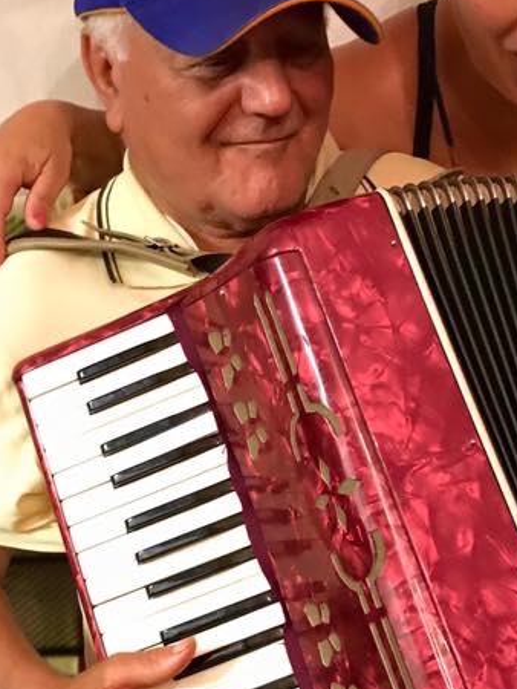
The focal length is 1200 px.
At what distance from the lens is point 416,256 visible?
0.88m

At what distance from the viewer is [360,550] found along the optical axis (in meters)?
0.85

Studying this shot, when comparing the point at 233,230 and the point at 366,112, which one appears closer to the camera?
the point at 233,230

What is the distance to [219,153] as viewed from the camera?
1062 mm

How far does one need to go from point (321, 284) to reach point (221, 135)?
26 centimetres

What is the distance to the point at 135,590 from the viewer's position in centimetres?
97

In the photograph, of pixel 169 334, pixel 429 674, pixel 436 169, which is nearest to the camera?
pixel 429 674

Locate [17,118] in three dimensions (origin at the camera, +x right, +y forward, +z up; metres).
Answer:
(-0.25, 1.25, 0.23)

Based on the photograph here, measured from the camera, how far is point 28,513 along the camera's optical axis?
3.62 ft

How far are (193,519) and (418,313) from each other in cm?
25

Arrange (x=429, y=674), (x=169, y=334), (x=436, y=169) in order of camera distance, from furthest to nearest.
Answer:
(x=436, y=169)
(x=169, y=334)
(x=429, y=674)

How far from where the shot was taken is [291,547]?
0.92 metres

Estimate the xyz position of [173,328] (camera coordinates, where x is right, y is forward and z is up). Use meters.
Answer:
(-0.07, 0.98, 0.01)

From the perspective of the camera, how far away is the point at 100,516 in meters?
0.99

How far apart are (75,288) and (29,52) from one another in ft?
1.43

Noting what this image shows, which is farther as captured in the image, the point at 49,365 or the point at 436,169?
the point at 436,169

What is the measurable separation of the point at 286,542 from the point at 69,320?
320 mm

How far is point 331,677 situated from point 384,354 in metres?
0.25

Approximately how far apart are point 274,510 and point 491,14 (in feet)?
1.92

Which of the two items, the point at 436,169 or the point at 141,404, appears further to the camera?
the point at 436,169

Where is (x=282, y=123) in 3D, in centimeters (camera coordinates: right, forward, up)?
(2, 106, 19)

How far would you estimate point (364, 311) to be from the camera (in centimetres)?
86

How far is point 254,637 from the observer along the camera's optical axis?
0.93m
